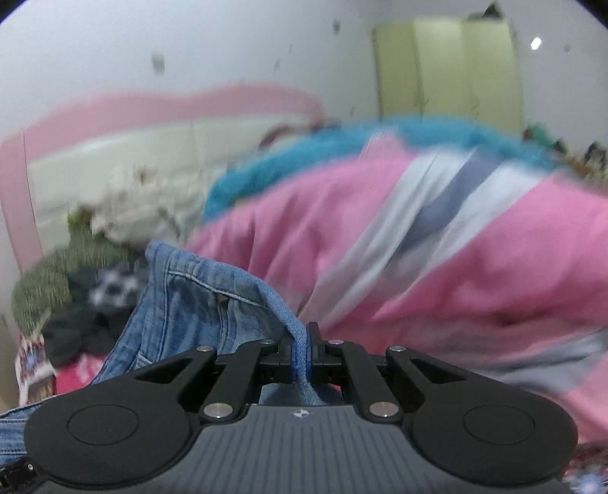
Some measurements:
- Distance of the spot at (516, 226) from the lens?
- Approximately 0.200 m.
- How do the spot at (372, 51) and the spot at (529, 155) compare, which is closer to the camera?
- The spot at (529, 155).
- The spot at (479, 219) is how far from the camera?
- Approximately 0.214 m.
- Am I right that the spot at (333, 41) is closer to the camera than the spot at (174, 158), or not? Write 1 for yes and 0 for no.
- 0
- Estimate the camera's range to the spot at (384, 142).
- Approximately 0.379 m.
